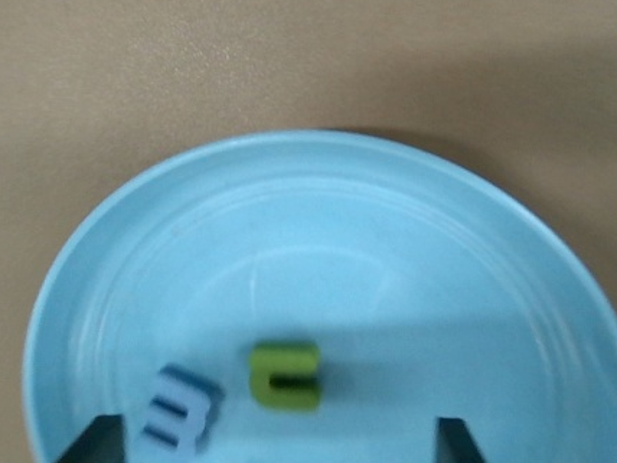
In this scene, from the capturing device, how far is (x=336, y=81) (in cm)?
17.5

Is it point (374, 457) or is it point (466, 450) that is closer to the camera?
point (466, 450)

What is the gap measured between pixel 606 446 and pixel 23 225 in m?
0.211

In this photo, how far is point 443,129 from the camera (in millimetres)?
174

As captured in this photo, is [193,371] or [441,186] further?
[193,371]

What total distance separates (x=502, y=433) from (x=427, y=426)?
2.5 centimetres

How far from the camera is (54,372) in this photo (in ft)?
0.640

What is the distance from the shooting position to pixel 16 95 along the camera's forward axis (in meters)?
0.194

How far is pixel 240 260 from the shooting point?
190 millimetres

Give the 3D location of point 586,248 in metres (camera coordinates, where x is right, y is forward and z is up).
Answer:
(0.088, 0.175, -0.006)

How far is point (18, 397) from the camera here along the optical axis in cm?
22.7

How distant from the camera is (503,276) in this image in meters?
0.172

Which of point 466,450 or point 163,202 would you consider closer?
point 466,450

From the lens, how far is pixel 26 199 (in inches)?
8.01

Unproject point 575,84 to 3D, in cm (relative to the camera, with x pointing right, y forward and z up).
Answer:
(7.9, 16.4, 4.3)

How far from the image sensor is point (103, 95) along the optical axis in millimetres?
189

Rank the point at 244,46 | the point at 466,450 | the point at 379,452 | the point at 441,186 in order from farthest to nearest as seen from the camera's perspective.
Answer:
the point at 379,452
the point at 244,46
the point at 441,186
the point at 466,450

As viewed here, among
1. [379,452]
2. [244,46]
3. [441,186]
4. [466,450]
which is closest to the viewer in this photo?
[466,450]

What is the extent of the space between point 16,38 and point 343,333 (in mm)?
149

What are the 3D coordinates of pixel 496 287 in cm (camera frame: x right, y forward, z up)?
(5.9, 17.4, -1.8)

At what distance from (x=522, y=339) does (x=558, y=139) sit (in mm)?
64

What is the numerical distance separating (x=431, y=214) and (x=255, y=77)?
0.231 ft

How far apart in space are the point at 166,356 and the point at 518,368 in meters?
0.123
